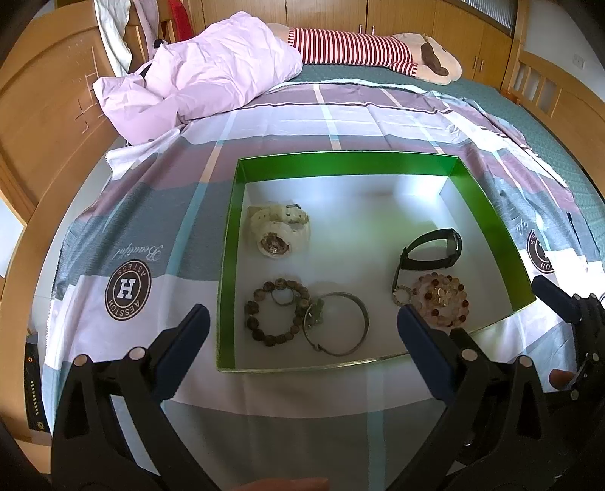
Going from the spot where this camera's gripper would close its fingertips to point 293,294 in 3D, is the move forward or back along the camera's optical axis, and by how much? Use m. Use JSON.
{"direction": "forward", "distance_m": 0.090}

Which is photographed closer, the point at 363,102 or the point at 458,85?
the point at 363,102

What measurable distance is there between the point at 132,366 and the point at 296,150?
361 millimetres

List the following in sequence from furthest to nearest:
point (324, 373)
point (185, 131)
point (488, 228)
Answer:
point (185, 131), point (488, 228), point (324, 373)

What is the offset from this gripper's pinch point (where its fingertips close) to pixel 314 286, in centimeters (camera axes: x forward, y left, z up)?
(9.4, -1.2, -1.1)

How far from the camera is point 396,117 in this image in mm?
437

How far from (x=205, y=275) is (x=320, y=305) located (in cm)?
12.4

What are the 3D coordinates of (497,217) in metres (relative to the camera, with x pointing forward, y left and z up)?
(0.183, -0.209, 0.024)

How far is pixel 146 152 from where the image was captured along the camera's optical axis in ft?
1.101

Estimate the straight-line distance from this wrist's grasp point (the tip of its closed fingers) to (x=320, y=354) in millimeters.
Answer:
89

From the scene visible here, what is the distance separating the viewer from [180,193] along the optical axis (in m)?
0.305

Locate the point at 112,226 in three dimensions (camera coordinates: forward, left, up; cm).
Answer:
(25.1, 27.2, 2.0)

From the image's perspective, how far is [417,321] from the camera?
0.089 meters

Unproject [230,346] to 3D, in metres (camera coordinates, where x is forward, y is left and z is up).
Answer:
(0.147, 0.051, -0.076)

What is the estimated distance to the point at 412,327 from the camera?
90 millimetres

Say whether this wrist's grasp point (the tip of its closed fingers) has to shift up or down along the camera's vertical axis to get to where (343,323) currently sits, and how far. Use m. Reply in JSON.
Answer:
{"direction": "down", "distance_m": 0.042}

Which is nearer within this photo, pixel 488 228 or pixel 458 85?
pixel 488 228

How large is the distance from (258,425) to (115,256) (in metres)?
0.278

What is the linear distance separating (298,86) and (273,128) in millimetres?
257

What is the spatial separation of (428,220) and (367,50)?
32.58 inches

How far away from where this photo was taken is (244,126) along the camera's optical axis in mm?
413

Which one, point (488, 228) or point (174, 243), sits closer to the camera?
point (488, 228)

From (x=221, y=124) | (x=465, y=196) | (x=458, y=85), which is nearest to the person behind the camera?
(x=465, y=196)

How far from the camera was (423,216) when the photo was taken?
273 millimetres

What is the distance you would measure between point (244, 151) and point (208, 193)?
0.107 metres

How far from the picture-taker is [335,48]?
2.177 feet

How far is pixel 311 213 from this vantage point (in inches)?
10.87
